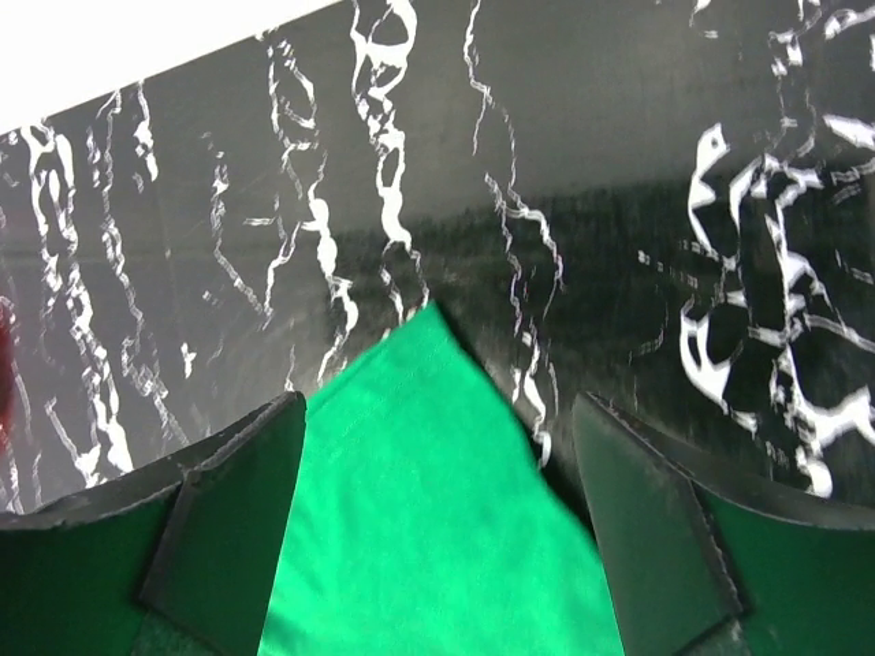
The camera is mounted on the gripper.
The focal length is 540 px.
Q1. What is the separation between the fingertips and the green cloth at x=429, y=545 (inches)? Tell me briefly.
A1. Distance from the claw tips to the green cloth at x=429, y=545 is estimated at 3.6 inches.

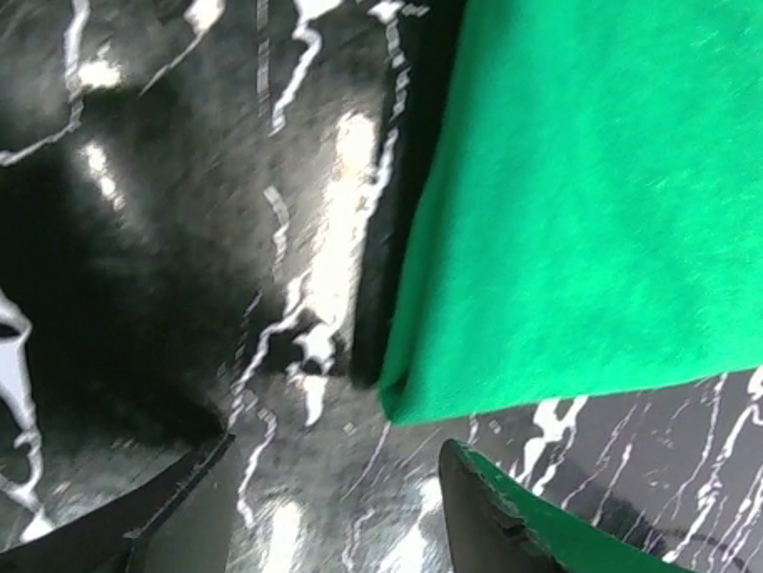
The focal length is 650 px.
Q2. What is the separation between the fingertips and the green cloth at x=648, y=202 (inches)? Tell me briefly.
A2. Distance from the claw tips to the green cloth at x=648, y=202 is estimated at 3.9 inches.

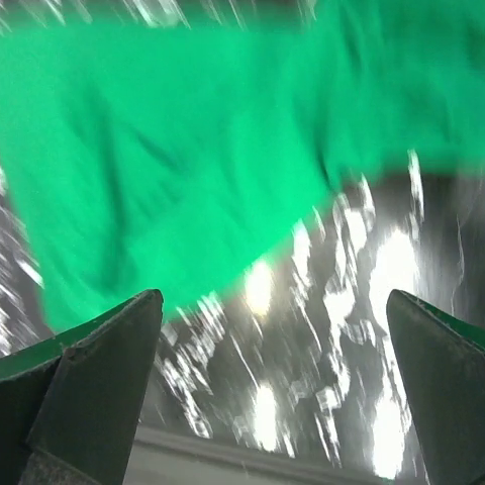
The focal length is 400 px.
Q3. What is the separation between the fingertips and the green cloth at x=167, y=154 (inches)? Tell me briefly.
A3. Distance from the claw tips to the green cloth at x=167, y=154 is estimated at 10.1 inches.

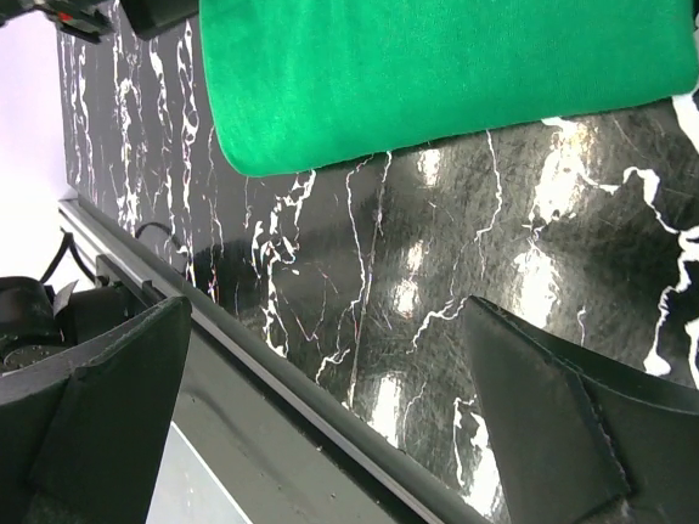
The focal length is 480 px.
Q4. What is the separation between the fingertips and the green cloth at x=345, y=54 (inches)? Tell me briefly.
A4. Distance from the claw tips to the green cloth at x=345, y=54 is estimated at 4.0 inches.

